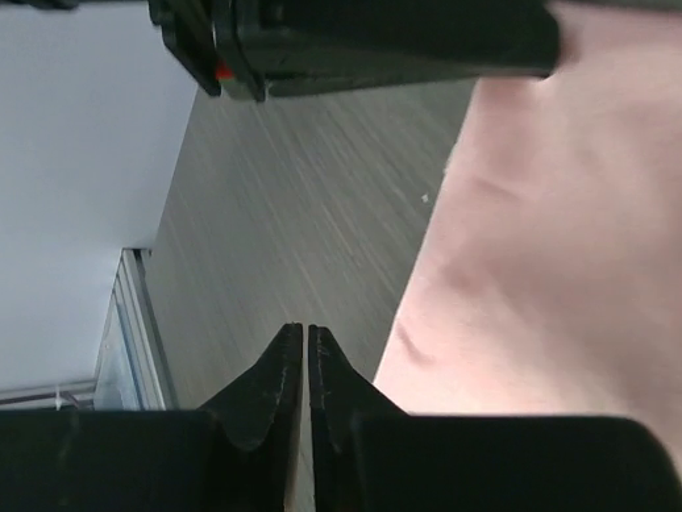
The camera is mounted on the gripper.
Please tell me the depth of the spot at (561, 61) as seen from the camera. Use cm.
Answer: 14.4 centimetres
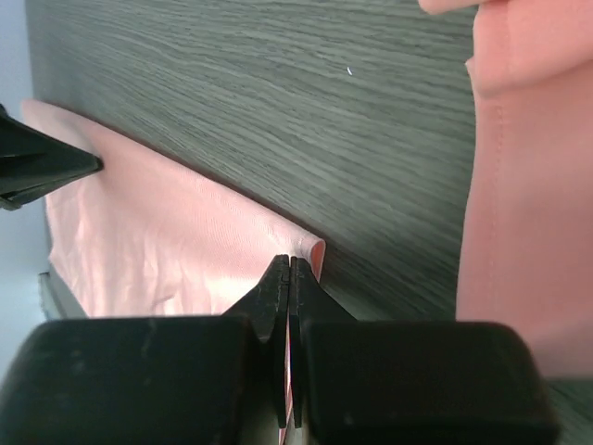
Please tell me the depth of the spot at (473, 146) as seen from the camera. Use cm.
Answer: 9.9 centimetres
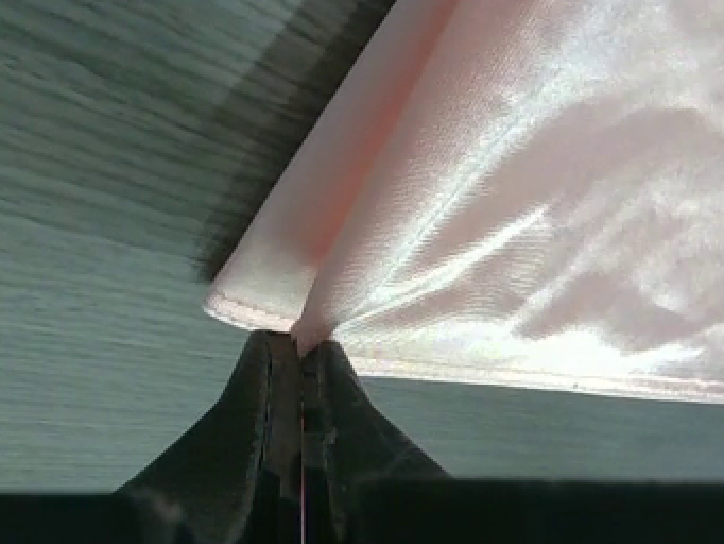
Please tell me the depth of the spot at (160, 406) as seen from the camera. Use cm.
Answer: 19.5 centimetres
